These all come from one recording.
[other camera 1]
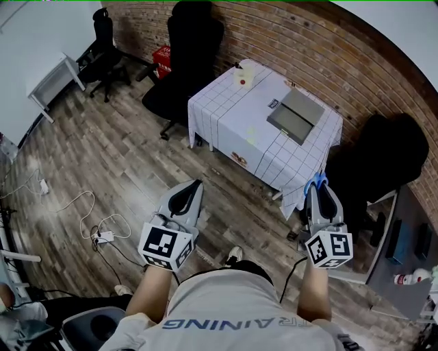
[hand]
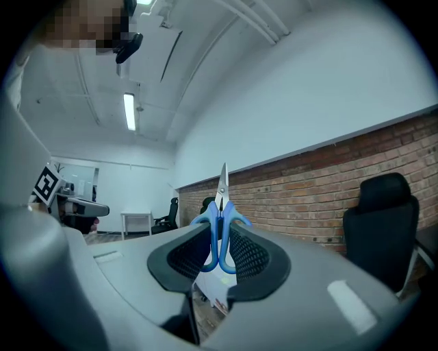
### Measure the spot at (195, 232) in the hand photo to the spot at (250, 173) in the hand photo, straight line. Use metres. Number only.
1.04

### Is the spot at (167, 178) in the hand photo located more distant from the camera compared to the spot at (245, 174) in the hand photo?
yes

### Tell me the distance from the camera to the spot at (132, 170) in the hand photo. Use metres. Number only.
2.70

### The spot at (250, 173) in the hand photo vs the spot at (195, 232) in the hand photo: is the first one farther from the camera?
yes

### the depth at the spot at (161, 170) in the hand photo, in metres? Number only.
3.26

